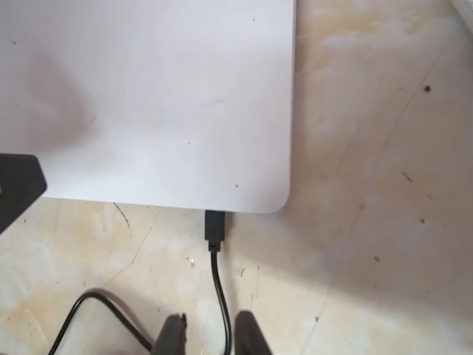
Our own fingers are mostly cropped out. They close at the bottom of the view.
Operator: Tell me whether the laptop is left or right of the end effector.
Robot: Left
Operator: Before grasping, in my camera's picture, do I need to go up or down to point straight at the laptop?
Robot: Up
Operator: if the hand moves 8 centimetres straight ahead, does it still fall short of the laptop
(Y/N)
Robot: Y
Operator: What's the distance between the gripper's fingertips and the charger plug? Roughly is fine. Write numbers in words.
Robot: Six centimetres
